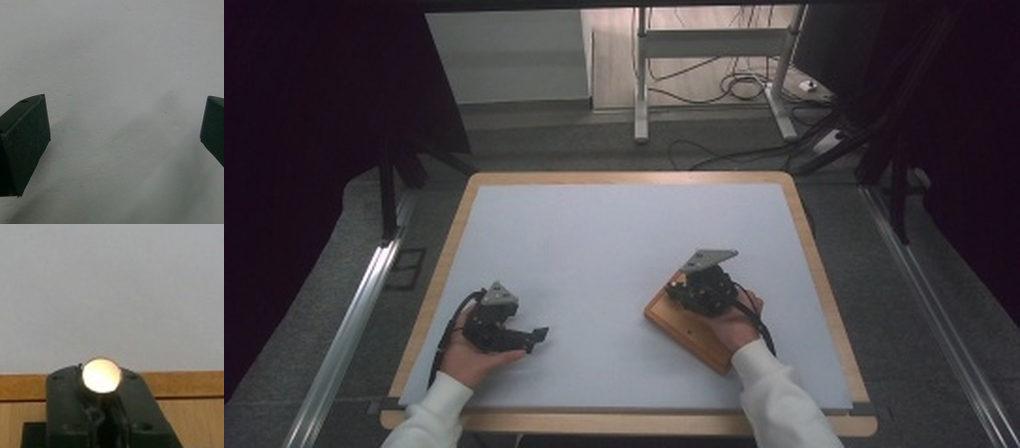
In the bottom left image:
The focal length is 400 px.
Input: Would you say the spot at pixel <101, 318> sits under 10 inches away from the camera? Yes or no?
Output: Yes
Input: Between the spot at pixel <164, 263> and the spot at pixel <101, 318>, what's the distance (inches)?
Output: 1.8 inches
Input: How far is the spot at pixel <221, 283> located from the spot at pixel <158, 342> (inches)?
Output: 1.8 inches
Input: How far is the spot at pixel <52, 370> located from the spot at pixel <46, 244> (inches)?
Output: 2.9 inches
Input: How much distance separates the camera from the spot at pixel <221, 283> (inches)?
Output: 7.8 inches
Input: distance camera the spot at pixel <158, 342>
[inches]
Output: 6.9 inches
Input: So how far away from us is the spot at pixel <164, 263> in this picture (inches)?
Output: 7.9 inches
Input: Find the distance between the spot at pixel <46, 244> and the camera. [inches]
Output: 8.0 inches
